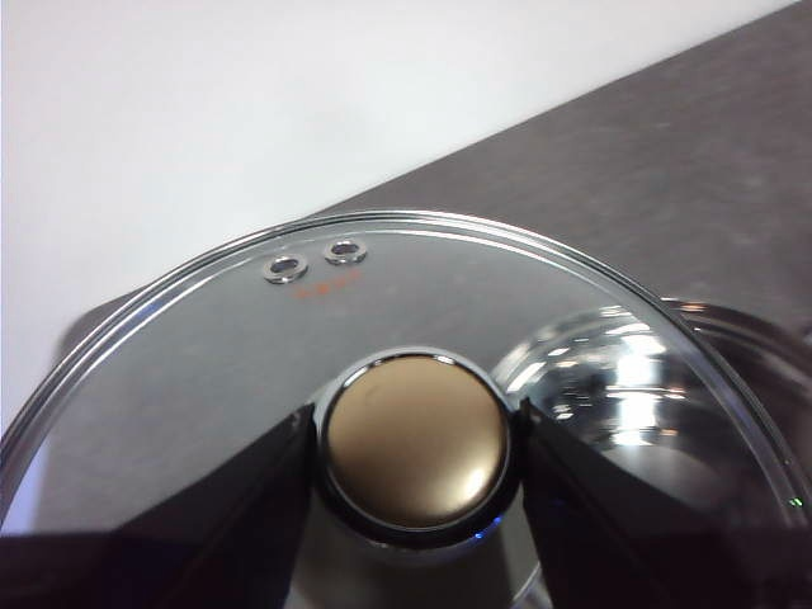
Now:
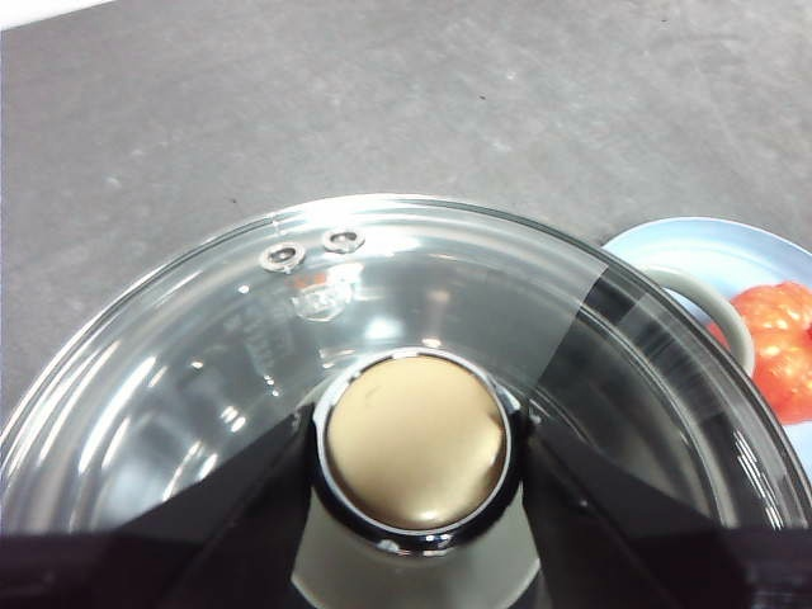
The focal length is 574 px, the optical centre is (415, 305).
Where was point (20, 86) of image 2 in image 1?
hidden
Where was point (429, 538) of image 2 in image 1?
moved
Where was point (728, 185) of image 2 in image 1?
out of view
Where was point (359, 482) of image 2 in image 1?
moved
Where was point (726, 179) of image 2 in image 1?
out of view
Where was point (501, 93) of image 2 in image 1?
[745, 197]
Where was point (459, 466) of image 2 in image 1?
moved
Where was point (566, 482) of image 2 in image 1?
on the gripper
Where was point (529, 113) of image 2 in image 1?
[770, 212]
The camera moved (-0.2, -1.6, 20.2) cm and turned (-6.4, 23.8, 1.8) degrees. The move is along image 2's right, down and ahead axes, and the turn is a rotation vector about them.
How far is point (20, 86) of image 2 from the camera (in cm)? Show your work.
Same point in image 1: hidden, so can't triangulate
Depth: about 47.1 cm
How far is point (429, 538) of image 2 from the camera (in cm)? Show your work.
Same point in image 1: it moved, so can't triangulate
Depth: about 10.3 cm
